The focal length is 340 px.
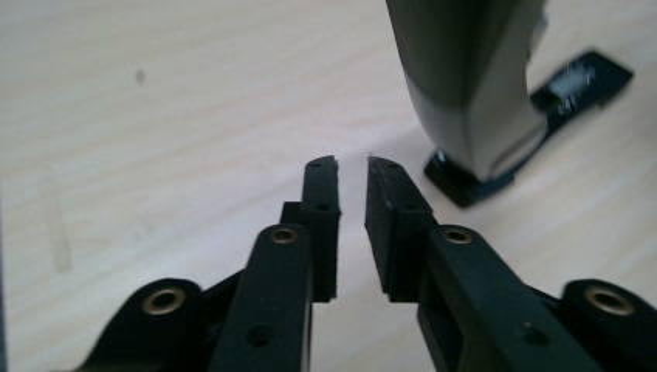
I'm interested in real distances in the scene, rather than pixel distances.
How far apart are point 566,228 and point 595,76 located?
15.7 centimetres

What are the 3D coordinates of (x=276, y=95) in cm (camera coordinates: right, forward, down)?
(-4.4, 28.6, -7.7)

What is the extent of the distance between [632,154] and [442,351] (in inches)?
12.02

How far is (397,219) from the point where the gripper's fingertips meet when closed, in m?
0.032

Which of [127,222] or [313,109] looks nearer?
[127,222]

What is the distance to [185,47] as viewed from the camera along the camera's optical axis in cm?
31.2

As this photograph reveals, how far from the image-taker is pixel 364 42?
0.328 metres

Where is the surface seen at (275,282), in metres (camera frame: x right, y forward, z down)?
(-0.010, 0.062, 0.018)

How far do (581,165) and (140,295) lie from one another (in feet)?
1.019

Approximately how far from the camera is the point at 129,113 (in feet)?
0.878

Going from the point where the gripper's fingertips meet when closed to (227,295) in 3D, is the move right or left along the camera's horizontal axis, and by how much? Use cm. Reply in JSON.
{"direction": "left", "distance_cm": 3.1}

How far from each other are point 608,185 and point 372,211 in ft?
0.822

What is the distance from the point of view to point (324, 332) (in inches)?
7.57

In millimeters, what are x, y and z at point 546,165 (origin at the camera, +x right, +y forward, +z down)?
(170, 261, -17)

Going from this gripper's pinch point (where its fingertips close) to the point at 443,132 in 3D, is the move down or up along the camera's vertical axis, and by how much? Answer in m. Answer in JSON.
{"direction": "up", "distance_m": 0.032}

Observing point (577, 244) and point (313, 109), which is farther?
point (313, 109)

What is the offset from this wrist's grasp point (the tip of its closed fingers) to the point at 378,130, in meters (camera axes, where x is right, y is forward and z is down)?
(0.030, 0.159, -0.046)

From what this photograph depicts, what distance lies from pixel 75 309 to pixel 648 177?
0.407m

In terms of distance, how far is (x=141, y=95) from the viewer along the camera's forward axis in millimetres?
279

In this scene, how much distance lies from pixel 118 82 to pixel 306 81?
0.160m

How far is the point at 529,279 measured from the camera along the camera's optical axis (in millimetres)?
213

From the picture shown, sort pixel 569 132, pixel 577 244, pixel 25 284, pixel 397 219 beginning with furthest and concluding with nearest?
pixel 569 132 > pixel 577 244 > pixel 25 284 > pixel 397 219

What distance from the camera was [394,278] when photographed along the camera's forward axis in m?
0.086

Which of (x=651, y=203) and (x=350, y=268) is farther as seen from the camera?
(x=651, y=203)

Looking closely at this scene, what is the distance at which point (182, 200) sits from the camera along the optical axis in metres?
0.231

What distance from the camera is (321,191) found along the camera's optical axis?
9.0 centimetres

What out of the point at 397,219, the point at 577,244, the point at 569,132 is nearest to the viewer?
the point at 397,219
